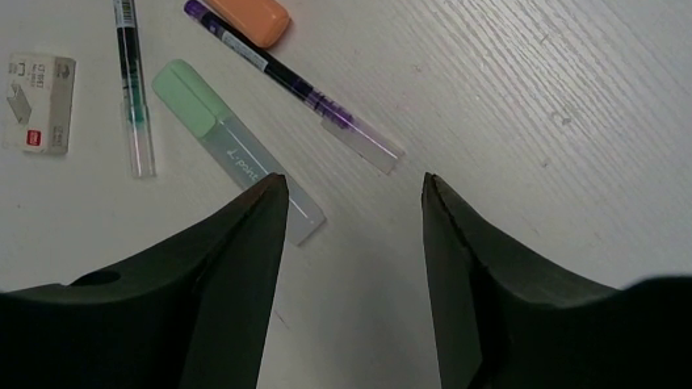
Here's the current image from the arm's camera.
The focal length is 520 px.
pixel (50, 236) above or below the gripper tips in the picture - Below.
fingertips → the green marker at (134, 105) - 18.7 cm.
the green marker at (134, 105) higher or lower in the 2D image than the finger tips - Higher.
